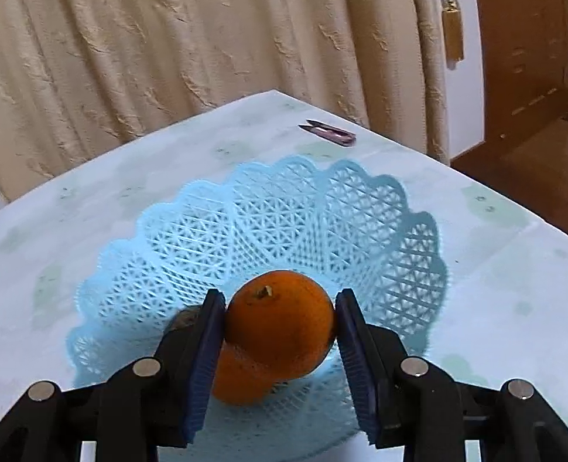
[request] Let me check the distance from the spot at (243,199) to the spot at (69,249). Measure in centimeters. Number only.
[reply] 23.1
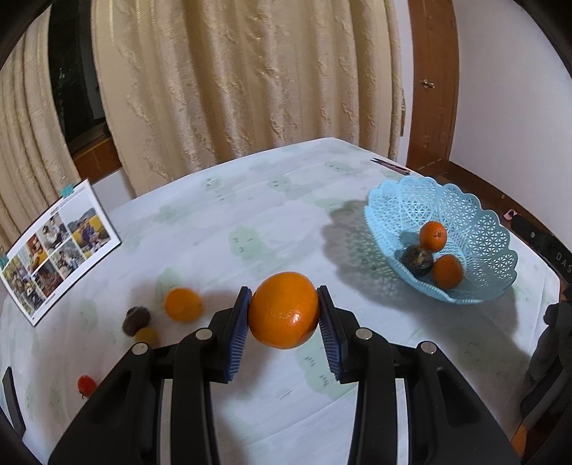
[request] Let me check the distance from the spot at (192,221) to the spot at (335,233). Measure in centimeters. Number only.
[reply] 23.0
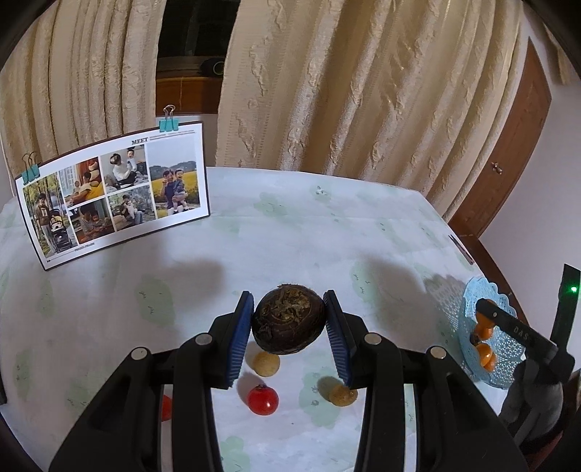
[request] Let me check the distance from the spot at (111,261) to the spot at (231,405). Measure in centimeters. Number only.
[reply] 23.2
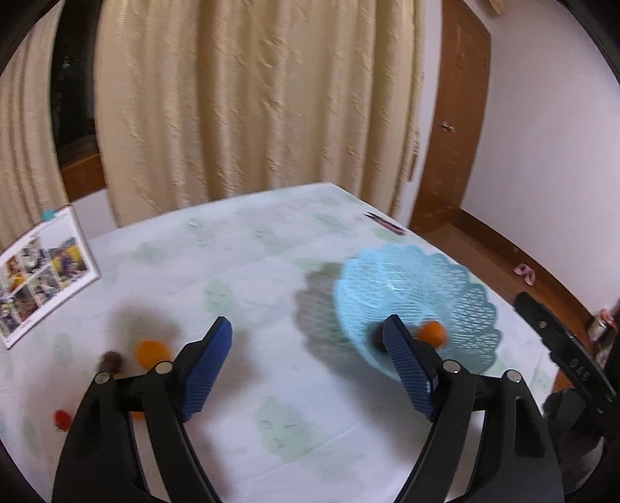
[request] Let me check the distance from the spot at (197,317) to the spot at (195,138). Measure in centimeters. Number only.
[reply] 57.2
